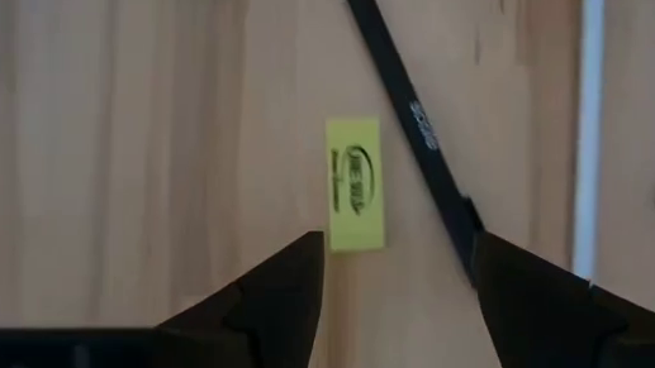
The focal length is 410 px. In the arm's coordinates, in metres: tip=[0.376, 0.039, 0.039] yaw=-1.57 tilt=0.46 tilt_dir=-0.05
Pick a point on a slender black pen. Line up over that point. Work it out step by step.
Slender black pen: pixel (412, 119)
Going straight down, the gripper lands at: (393, 247)
Offset right in the image: about 0.007 m
Offset up in the image: about 0.047 m
Image right, in the arm's axes = (cos(yaw), sin(yaw)) = (cos(-1.57), sin(-1.57)) = (0.001, -1.000)
Image up, in the arm's axes = (-sin(yaw), cos(yaw)) = (1.000, 0.001)
Move = offset right * image right + offset up * image up = 0.007 * (0.001, -1.000) + 0.047 * (1.000, 0.001) = (0.047, -0.007) m
Target = tip + move = (0.376, 0.039) + (0.047, -0.007) = (0.423, 0.032) m
Length of the move = sqrt(0.047^2 + (-0.007)^2) = 0.048 m
Lined up before the move (within 0.02 m)? 0.048 >= 0.02, so no
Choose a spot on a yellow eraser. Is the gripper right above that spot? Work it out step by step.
Yellow eraser: pixel (355, 185)
Going straight down, the gripper lands at: (393, 247)
Offset right in the image: about -0.014 m
Offset up in the image: about 0.023 m
Image right, in the arm's axes = (cos(yaw), sin(yaw)) = (cos(-1.57), sin(-1.57)) = (0.001, -1.000)
Image up, in the arm's axes = (-sin(yaw), cos(yaw)) = (1.000, 0.001)
Move = offset right * image right + offset up * image up = -0.014 * (0.001, -1.000) + 0.023 * (1.000, 0.001) = (0.023, 0.014) m
Target = tip + move = (0.376, 0.039) + (0.023, 0.014) = (0.399, 0.053) m
Length of the move = sqrt(0.023^2 + 0.014^2) = 0.027 m
Lined up (within 0.02 m)? 0.027 >= 0.02, so no
